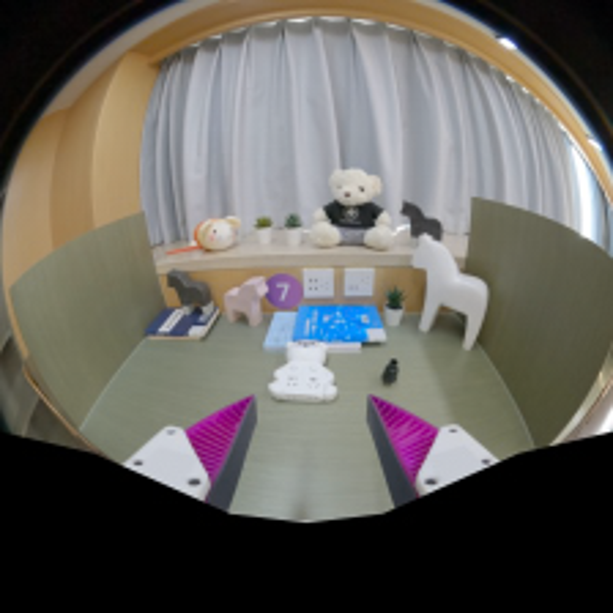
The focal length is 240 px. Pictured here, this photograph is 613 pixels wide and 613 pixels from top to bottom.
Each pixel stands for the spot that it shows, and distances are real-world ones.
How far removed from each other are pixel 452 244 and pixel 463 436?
2.865ft

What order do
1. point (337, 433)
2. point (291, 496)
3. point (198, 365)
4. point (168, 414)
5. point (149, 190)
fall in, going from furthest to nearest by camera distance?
1. point (149, 190)
2. point (198, 365)
3. point (168, 414)
4. point (337, 433)
5. point (291, 496)

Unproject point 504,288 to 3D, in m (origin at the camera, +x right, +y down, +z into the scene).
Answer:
(0.470, -0.040, 0.418)

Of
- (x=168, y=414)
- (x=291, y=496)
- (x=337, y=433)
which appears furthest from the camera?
(x=168, y=414)

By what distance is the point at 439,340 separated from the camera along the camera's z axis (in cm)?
58.3

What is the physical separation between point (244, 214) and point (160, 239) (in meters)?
0.54

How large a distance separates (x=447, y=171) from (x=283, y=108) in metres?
0.82

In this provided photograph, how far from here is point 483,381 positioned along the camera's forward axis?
1.393 feet

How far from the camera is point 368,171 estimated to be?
2.999 feet

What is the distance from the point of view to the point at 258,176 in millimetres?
998

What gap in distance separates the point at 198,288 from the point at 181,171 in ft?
2.05

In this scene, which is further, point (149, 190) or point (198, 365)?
point (149, 190)

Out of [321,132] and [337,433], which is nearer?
[337,433]

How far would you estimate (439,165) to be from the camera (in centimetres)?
82.5

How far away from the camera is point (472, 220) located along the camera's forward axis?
537mm

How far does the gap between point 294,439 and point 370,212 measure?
626 millimetres

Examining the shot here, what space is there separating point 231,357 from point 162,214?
2.997 feet

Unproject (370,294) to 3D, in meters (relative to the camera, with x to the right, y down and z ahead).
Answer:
(0.188, -0.034, 0.691)

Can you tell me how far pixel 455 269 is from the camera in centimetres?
51.3

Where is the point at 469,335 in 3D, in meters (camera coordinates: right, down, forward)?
(0.423, 0.077, 0.516)

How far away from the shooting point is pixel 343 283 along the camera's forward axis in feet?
2.25

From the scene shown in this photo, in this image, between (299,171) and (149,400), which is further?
(299,171)

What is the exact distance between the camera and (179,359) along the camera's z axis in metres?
0.57
